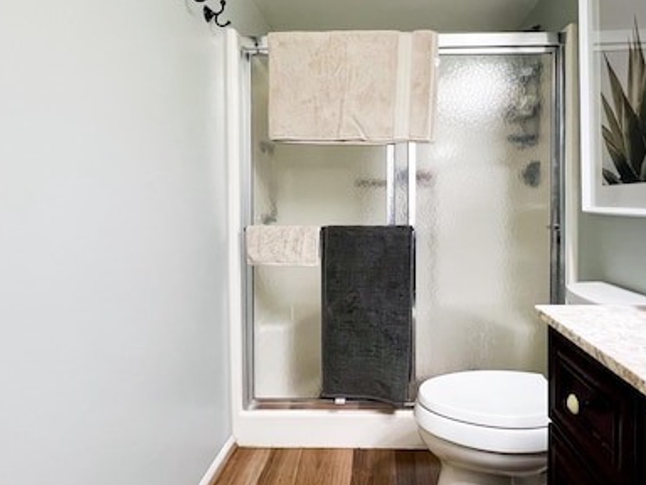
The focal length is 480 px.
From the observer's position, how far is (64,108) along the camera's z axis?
1.04 meters

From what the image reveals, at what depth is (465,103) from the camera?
6.76 feet

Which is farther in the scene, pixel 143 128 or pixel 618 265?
pixel 618 265

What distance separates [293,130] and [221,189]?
15.6 inches

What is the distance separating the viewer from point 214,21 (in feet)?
6.32

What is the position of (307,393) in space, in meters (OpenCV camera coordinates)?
(-0.06, 0.68, 2.28)

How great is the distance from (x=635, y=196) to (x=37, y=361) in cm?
162

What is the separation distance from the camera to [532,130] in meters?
2.05

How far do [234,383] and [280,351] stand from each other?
0.78ft

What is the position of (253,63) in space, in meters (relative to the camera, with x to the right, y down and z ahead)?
(-0.30, -0.81, 2.17)

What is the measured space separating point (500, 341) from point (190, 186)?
4.86ft

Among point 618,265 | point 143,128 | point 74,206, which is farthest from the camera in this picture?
point 618,265

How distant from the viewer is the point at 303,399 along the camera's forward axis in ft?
7.45

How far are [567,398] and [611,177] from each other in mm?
1001

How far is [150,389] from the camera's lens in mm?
1440

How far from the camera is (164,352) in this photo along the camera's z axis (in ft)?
5.03

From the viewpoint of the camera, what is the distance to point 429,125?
189 centimetres

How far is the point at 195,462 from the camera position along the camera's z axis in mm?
1802

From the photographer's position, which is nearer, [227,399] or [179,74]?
[179,74]

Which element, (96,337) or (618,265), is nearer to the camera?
(96,337)

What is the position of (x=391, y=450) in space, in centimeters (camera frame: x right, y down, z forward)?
(30, 88, 211)

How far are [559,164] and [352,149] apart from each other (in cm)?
92

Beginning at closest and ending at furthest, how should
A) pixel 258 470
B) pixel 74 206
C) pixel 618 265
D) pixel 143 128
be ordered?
pixel 74 206, pixel 143 128, pixel 618 265, pixel 258 470
